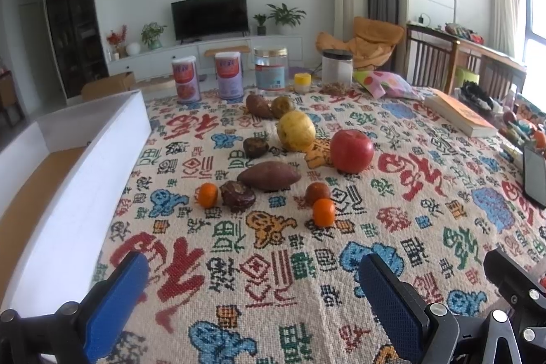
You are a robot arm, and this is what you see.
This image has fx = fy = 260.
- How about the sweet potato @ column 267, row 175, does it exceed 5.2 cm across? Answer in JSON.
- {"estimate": false}
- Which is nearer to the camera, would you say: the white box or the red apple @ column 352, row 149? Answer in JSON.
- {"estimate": "white box"}
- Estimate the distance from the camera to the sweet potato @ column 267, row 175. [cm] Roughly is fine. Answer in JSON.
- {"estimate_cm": 33}
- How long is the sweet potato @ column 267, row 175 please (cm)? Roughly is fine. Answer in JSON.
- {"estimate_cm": 9}
